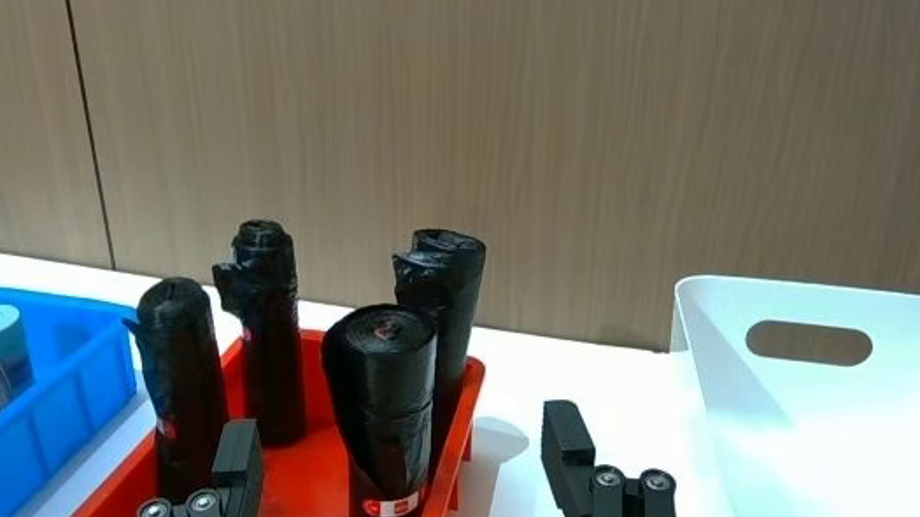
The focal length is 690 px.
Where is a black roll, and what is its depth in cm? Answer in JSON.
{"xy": [254, 284], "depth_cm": 44.1}
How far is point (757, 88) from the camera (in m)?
0.506
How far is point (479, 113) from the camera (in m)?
0.580
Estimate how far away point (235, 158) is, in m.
0.669
